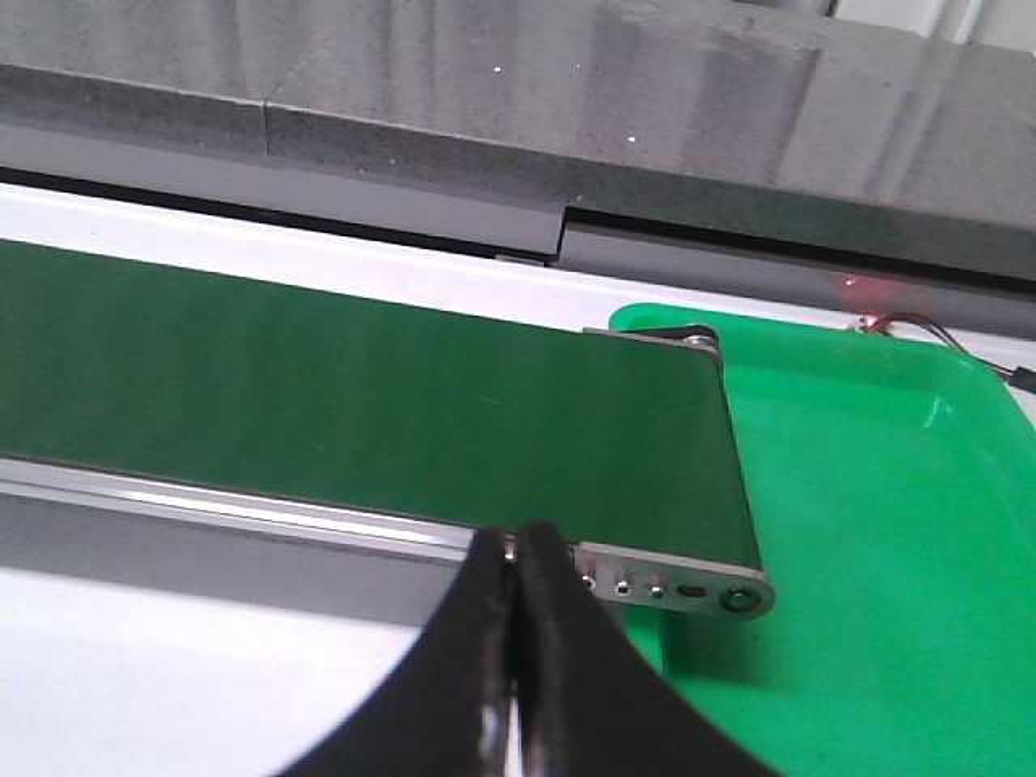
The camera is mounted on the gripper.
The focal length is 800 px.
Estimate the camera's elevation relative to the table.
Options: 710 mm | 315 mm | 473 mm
315 mm
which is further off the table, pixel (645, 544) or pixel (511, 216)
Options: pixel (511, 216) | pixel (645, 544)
pixel (645, 544)
